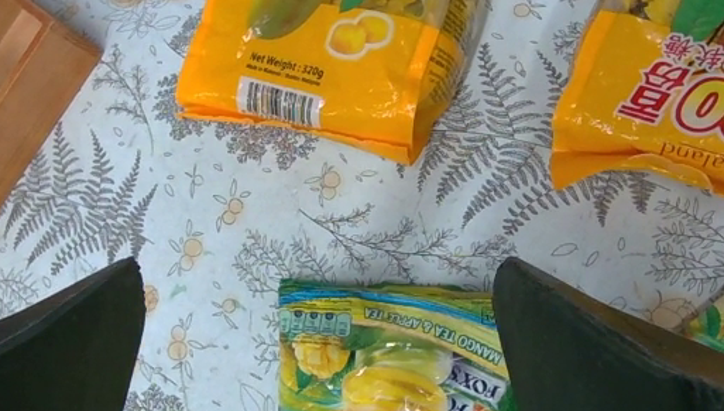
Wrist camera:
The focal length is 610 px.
How far back from the lens is the green-yellow candy bag at (395, 403)?
A) 57.8 cm
B) 28.8 cm
B
What's the length of the vector from the point at (184, 167) to the green-yellow candy bag at (395, 403)?
A) 19.2 cm
B) 33.7 cm
A
depth of the point at (184, 167)
A) 67.1 cm
B) 37.4 cm
B
What is the Euclidean distance between the point at (366, 189) and the point at (424, 270)?
A) 5.5 cm
B) 3.2 cm
C) 1.9 cm
A
